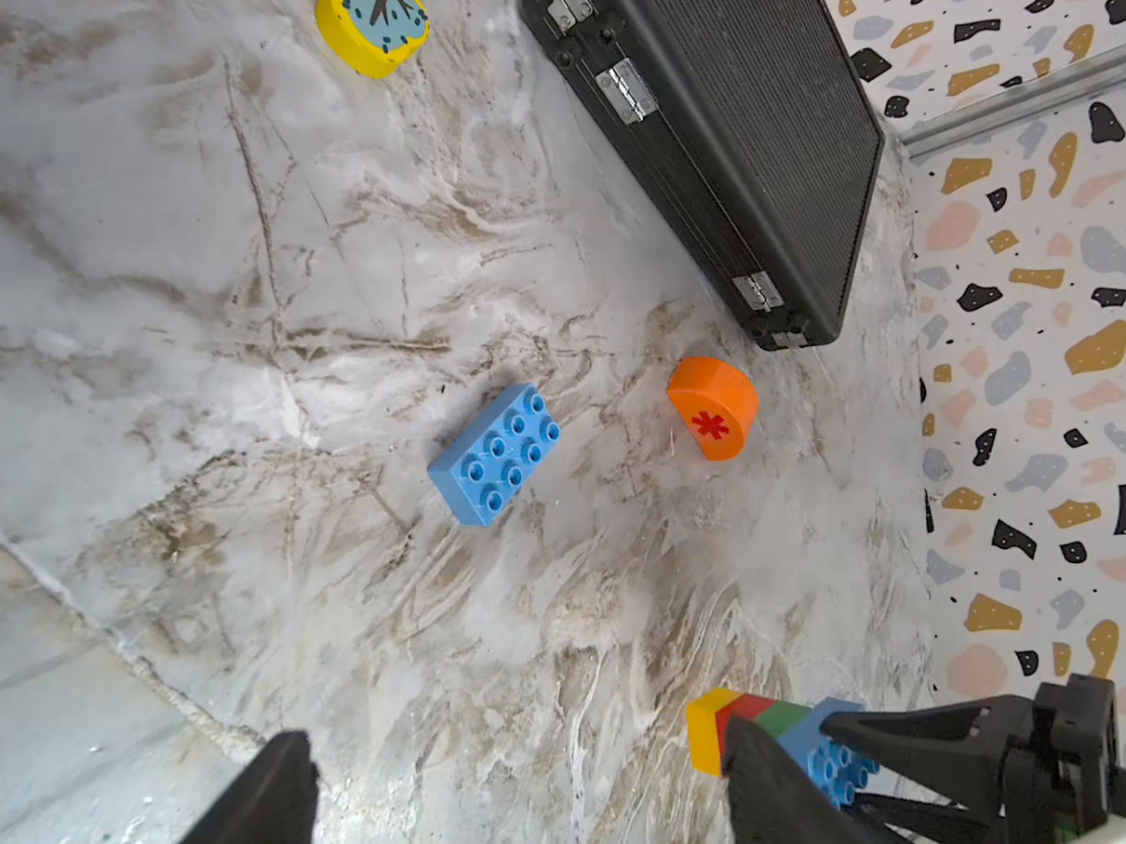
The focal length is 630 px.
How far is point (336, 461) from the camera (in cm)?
25.8
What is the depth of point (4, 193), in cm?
19.5
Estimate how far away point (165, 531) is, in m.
0.21
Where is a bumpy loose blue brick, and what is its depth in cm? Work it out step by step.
Position in the image: (496, 456)
Edge pixels: (449, 507), (546, 405)
Apparent size = √((546 − 449)² + (507 − 405)²) = 141 px
Real size ≈ 6.5 cm
Depth = focal length × real size ÷ apparent size = 630 × 6.5 ÷ 141 = 29.0 cm
